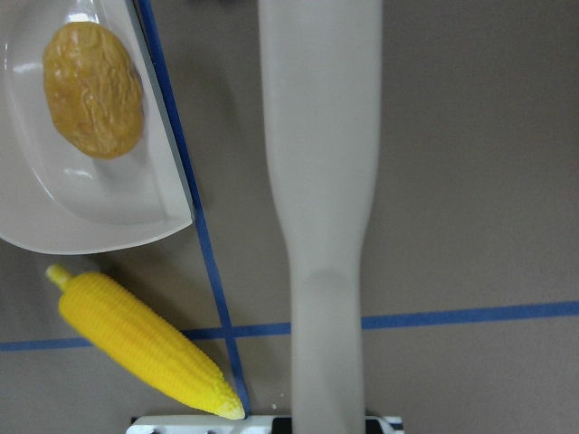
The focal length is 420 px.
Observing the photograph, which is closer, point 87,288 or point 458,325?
point 458,325

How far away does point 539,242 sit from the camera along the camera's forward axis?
0.27 metres

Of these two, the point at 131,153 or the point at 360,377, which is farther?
the point at 131,153

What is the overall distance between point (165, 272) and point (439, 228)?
230mm

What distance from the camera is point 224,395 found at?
0.35 m

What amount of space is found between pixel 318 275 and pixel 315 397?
3.6cm

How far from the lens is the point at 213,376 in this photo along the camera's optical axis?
0.35 meters

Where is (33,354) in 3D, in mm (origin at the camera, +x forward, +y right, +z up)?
(443, -273, -148)

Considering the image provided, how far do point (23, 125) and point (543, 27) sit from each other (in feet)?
1.34

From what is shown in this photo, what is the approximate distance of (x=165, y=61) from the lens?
319mm

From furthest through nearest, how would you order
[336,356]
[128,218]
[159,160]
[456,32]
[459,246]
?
[128,218]
[159,160]
[459,246]
[456,32]
[336,356]

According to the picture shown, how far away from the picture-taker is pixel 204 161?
12.95 inches

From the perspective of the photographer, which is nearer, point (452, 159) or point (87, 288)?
point (452, 159)

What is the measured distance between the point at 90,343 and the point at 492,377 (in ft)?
1.19

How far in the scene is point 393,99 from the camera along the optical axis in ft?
0.90

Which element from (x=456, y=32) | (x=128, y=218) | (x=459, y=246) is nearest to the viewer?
(x=456, y=32)

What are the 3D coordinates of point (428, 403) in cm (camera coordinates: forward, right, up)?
(32.0, 10.5, -14.4)

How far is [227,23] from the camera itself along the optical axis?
0.974 feet

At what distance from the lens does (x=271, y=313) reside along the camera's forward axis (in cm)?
34.4

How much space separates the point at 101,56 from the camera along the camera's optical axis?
0.29 metres

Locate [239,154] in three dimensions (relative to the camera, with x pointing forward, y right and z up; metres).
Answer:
(0.318, -0.039, 0.047)

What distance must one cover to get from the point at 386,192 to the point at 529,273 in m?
0.11

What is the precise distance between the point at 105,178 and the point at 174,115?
0.291 ft
